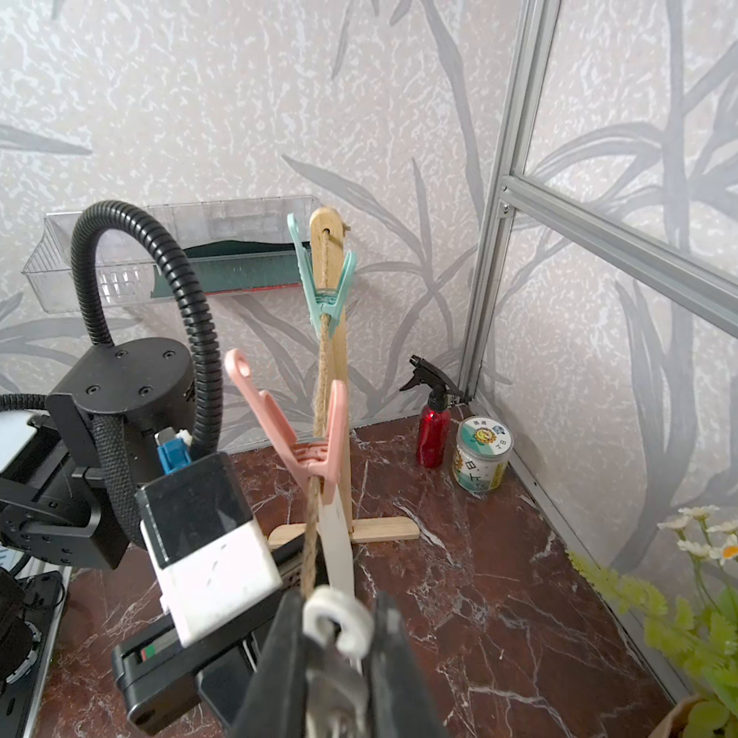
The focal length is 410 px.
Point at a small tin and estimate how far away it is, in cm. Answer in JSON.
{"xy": [484, 436], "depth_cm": 65.3}
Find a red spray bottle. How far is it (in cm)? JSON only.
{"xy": [427, 375], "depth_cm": 63.8}
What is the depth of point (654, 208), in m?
0.438
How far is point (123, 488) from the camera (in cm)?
19.1
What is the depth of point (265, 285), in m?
0.540
